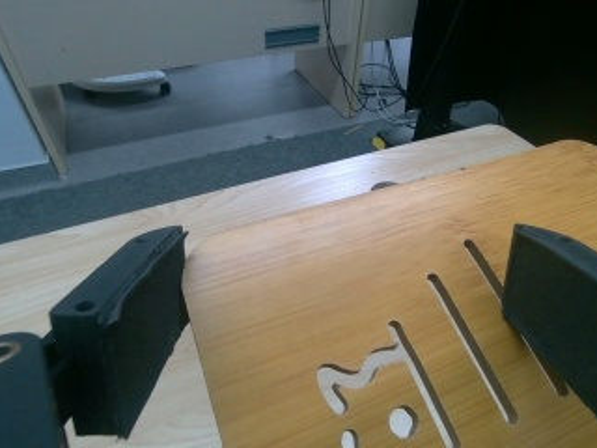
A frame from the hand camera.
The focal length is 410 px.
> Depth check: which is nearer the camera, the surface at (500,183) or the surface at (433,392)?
surface at (433,392)
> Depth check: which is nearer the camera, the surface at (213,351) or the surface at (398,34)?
surface at (213,351)
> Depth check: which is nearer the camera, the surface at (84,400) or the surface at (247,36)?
surface at (84,400)
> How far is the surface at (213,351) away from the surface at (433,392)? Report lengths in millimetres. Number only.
45
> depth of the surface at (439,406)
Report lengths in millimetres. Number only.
80
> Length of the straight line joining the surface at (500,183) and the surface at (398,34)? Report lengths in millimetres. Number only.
1723
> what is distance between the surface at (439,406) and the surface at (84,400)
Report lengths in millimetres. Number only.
65
